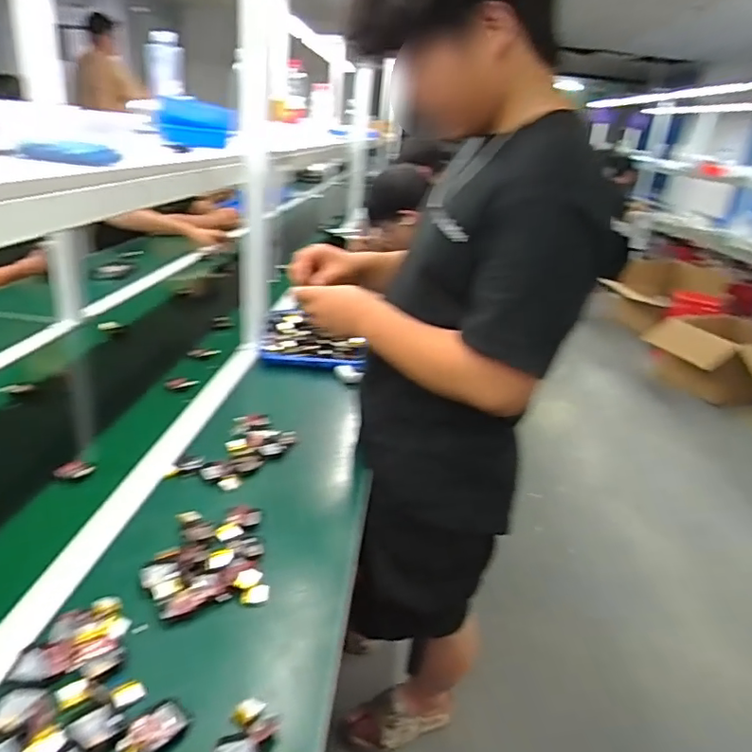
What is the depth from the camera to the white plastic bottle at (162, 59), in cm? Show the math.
Edge pixels: (163, 29), (165, 96)
Physical size parallel to the image plane ≈ 15.8 cm
Size in the image = √((165 − 163)² + (96 − 29)²) = 67 px
Focal length ≈ 550 px
Distance from the camera = focal length × physical size / size in the image = 550 × 15.8 / 67 = 129.7 cm
